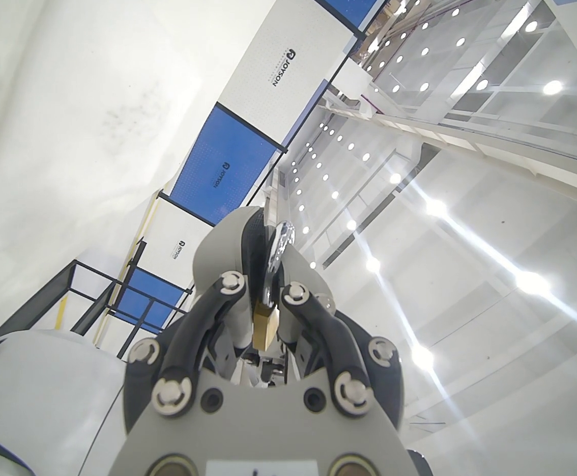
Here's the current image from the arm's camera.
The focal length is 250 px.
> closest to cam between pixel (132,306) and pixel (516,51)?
pixel (132,306)
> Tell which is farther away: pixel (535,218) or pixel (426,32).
pixel (426,32)
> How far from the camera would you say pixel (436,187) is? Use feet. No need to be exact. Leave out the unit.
31
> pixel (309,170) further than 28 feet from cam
Yes.
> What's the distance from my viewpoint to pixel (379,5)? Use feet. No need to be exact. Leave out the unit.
8
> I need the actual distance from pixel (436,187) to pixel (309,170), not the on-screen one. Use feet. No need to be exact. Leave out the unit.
23
